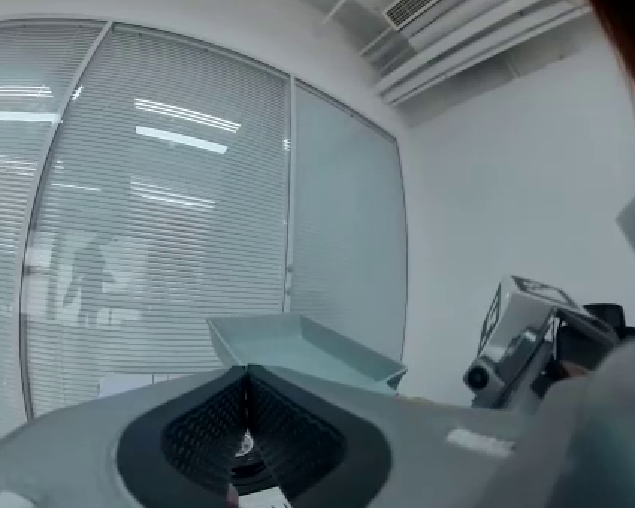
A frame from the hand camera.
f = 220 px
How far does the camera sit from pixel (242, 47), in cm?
96.3 cm
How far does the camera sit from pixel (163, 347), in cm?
64.9 cm
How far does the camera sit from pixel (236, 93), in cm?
92.0 cm
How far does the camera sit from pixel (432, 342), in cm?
152.2 cm
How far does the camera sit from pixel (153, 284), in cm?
64.7 cm
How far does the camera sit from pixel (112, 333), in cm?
53.8 cm
